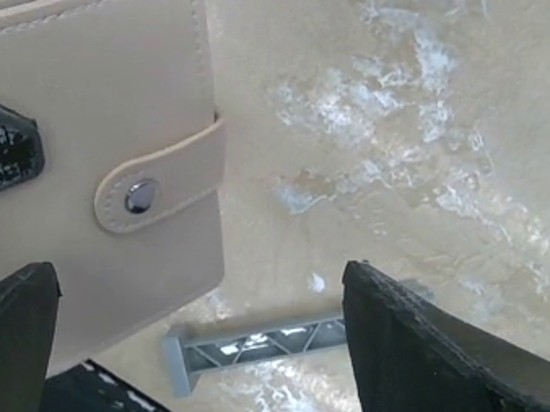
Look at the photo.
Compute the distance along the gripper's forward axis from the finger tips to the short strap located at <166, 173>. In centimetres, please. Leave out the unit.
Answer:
2.8
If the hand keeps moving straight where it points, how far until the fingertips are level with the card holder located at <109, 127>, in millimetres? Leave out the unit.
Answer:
27
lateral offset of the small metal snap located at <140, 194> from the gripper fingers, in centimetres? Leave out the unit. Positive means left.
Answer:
1.4
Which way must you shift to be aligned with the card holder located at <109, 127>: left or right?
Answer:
left
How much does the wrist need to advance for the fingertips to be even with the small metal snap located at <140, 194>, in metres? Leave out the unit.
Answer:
0.022
